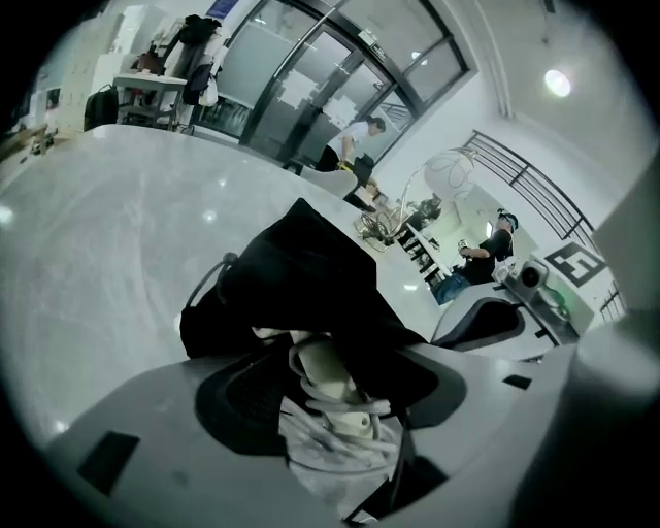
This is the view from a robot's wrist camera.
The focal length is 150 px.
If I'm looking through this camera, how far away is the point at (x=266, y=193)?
0.29 metres.

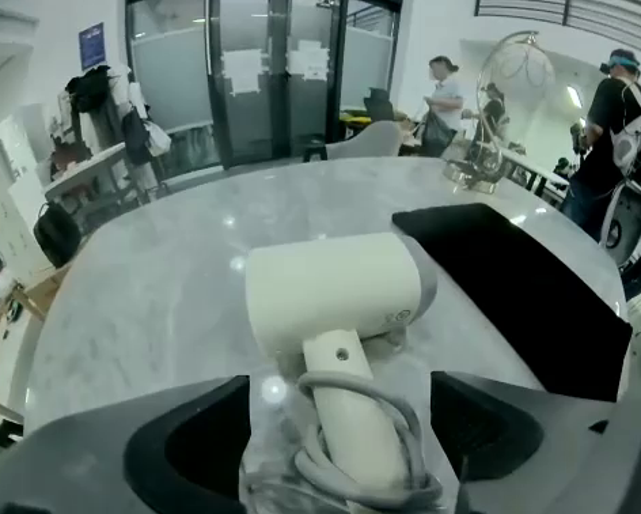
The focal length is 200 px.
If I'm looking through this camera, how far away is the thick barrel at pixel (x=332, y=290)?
0.10 metres.

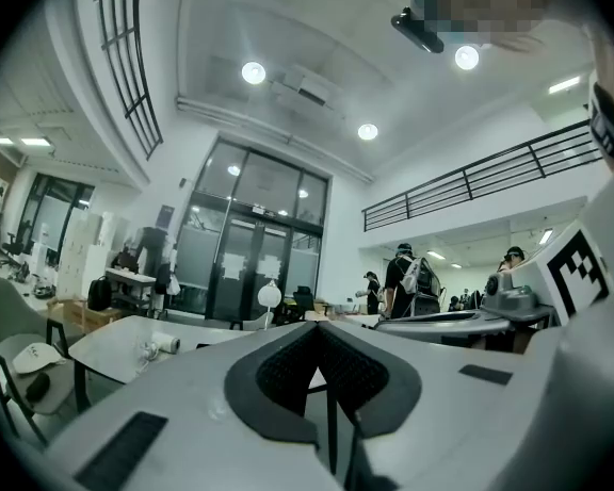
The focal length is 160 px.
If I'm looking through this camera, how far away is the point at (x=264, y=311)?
3.61 metres.

